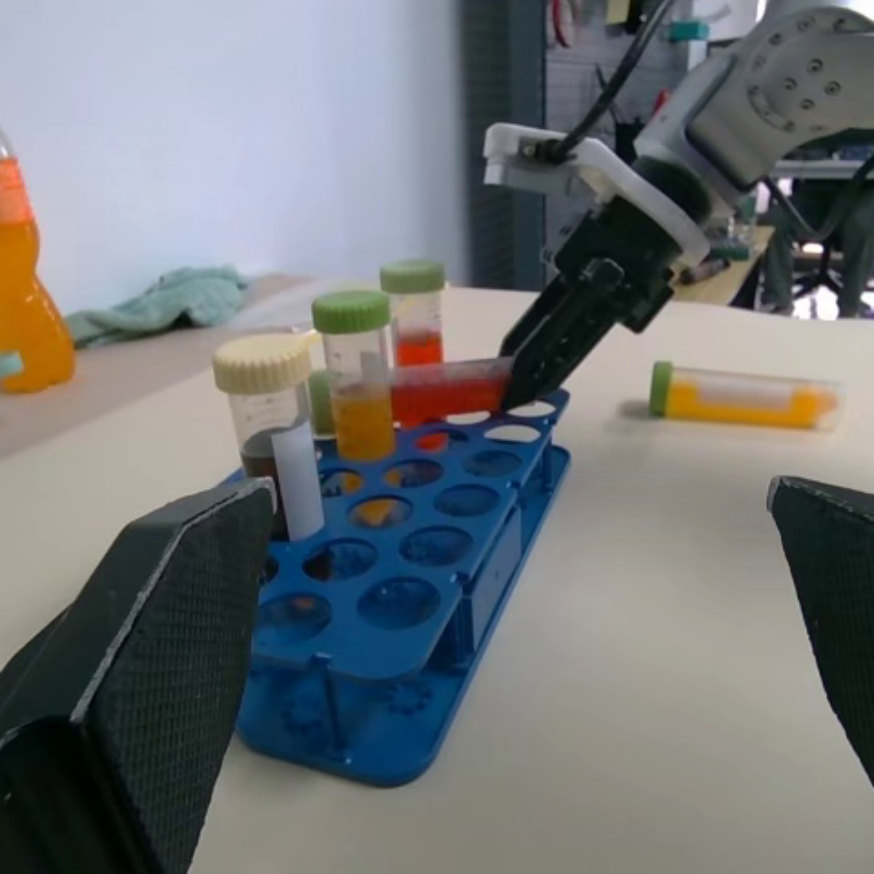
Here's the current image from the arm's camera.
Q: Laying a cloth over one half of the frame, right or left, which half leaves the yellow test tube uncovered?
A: left
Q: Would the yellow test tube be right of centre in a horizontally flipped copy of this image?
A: no
